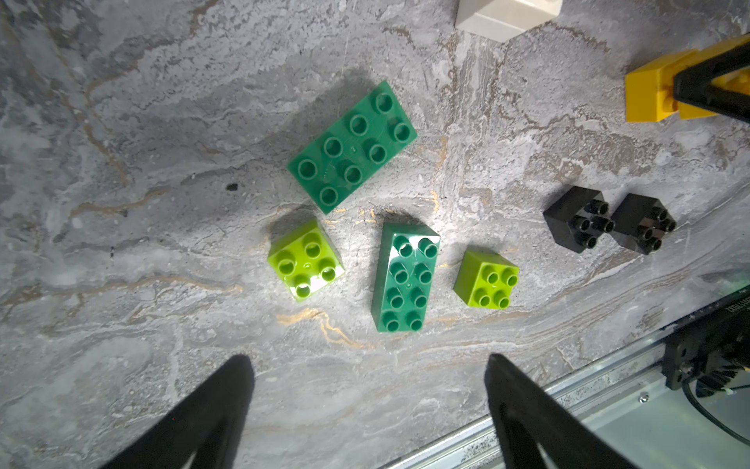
How much should the hand move up or down, in its own frame, to line up with the dark-green rectangular plastic brick at (373, 131)?

up by 6.8 cm

How much should the hand move up or down, in its own frame, to line up with the lime brick at (303, 258)?

up by 1.0 cm

In order to align with the lime brick at (303, 258), should the arm translate left or right?

left

How far forward of the tool tip is the dark-green rectangular plastic brick at (373, 131), along the tool axis?

about 7.2 cm

